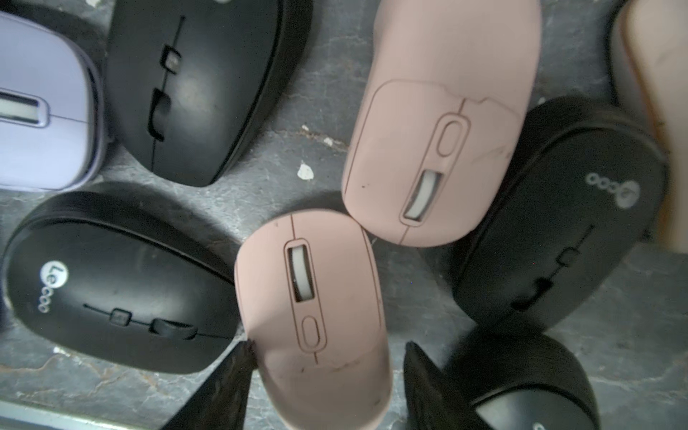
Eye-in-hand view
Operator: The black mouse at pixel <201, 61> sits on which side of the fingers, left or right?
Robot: Left
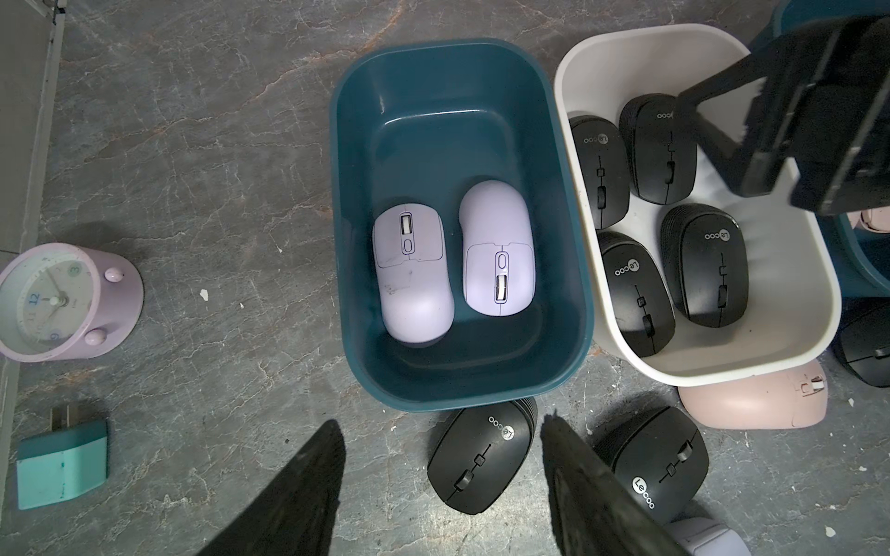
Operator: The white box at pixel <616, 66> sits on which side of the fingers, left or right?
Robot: Right
